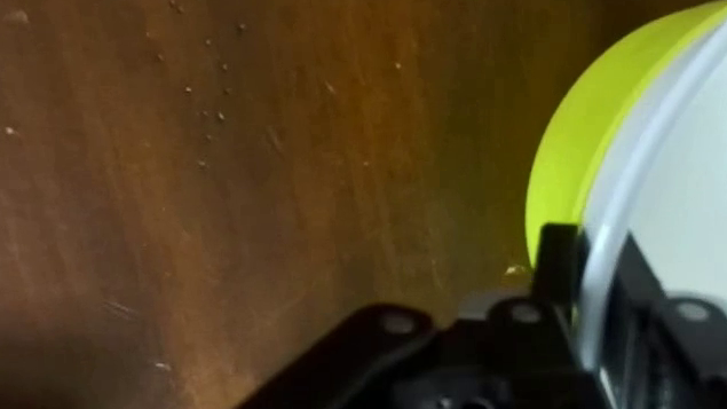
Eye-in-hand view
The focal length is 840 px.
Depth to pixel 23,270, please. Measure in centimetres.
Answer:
21.3 centimetres.
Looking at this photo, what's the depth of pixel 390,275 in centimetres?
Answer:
22.5 centimetres.
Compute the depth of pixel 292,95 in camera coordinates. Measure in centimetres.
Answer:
20.9 centimetres.
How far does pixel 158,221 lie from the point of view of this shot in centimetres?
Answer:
21.4 centimetres.
